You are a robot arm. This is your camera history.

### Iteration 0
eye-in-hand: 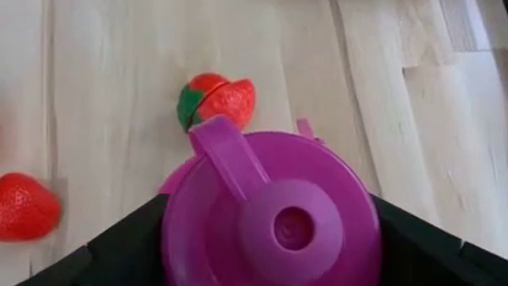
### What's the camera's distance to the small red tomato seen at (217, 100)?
Approximately 0.239 m.


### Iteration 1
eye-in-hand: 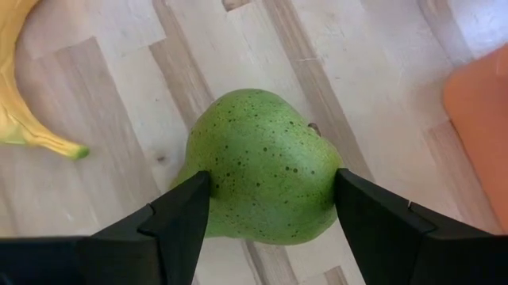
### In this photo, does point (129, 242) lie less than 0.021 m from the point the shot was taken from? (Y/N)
N.

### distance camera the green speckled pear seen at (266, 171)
Approximately 0.100 m.

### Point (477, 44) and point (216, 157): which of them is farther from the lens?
Point (477, 44).

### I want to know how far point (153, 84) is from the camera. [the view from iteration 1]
Approximately 0.170 m.


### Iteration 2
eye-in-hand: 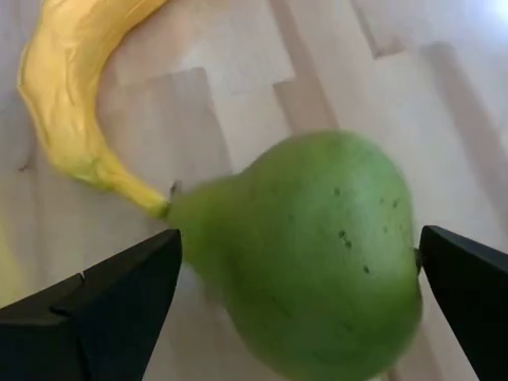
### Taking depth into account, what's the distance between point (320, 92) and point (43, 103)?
Approximately 0.122 m.

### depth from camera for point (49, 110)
Approximately 0.143 m.

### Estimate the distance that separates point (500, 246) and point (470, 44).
Approximately 0.108 m.

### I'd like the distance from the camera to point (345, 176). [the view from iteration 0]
Approximately 0.089 m.

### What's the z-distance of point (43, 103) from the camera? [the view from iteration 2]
Approximately 0.143 m.

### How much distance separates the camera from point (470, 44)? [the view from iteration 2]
Approximately 0.177 m.

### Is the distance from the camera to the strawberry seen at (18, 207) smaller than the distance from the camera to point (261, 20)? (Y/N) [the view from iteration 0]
Y.

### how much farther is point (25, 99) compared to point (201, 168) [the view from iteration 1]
Approximately 0.057 m.

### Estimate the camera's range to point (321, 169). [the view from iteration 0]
Approximately 0.089 m.

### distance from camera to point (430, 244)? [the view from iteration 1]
Approximately 0.057 m.

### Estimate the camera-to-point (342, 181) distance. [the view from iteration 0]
Approximately 0.088 m.

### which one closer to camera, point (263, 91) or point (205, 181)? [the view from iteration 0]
Point (205, 181).

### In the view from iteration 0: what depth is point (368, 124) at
Approximately 0.288 m.

